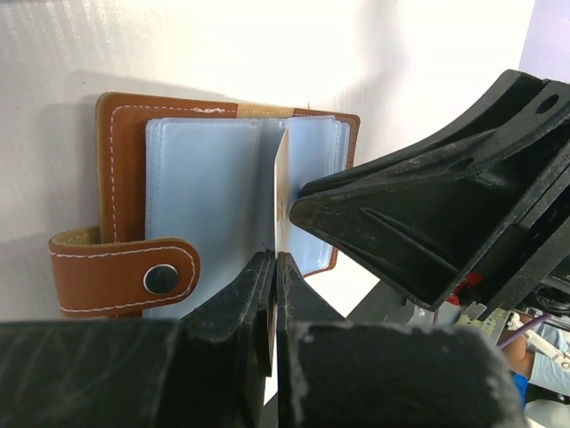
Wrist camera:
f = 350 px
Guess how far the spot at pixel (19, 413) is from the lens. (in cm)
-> 2.9 cm
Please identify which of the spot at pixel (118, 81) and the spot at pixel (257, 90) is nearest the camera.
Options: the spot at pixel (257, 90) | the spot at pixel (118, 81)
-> the spot at pixel (118, 81)
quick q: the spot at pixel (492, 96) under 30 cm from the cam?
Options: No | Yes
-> Yes
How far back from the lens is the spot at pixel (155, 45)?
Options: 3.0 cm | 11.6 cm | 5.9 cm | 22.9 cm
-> 11.6 cm
